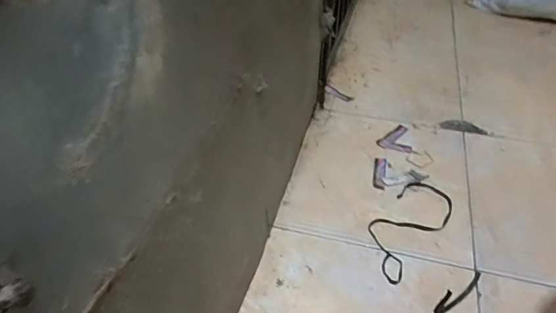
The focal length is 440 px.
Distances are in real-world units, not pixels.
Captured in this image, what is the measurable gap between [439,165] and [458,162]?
4.6 centimetres

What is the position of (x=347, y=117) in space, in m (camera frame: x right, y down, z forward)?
(0.171, -0.096, 1.066)

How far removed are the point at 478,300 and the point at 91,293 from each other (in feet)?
1.991

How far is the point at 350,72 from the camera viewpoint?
4.036 feet

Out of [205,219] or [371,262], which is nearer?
[205,219]

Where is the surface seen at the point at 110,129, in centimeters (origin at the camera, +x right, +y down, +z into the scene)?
(-9.4, -1.5, 24.4)

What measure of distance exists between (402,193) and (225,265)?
17.48 inches

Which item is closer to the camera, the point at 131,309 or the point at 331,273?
the point at 131,309

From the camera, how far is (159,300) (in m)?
0.367

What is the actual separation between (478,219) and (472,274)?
128 mm

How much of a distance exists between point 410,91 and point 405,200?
0.409 m

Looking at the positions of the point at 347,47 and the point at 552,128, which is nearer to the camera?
the point at 552,128

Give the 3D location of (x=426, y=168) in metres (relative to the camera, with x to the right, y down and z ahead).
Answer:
(0.307, 0.024, 0.902)

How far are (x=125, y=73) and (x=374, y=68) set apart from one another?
1.090 meters

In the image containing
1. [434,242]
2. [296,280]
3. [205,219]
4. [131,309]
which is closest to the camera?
[131,309]

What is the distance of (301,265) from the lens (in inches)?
28.24

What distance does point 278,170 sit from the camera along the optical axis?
2.303ft

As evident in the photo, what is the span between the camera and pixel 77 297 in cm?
25.0

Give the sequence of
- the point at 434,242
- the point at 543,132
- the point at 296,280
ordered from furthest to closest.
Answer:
the point at 543,132, the point at 434,242, the point at 296,280

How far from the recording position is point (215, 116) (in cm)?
39.1

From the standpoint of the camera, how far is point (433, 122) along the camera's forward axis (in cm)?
104.4

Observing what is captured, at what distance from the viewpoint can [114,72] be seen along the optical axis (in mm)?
239

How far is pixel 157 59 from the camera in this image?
276 mm
